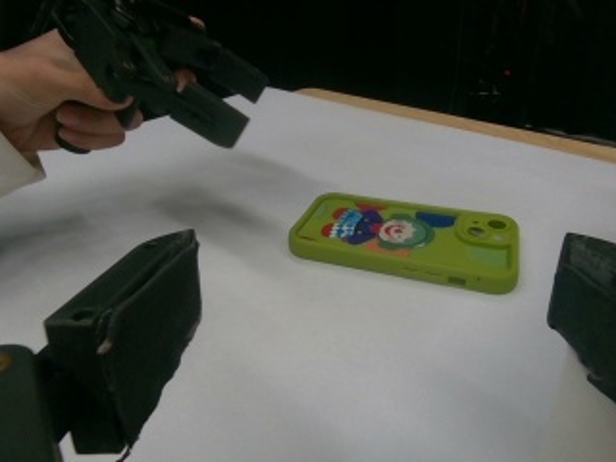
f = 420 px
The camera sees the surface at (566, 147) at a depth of 18.1in.
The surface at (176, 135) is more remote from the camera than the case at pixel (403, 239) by 9.5in.
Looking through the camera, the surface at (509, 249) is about 10.2in away.
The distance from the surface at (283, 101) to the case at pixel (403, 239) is 16.0in.
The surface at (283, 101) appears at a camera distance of 24.4in.
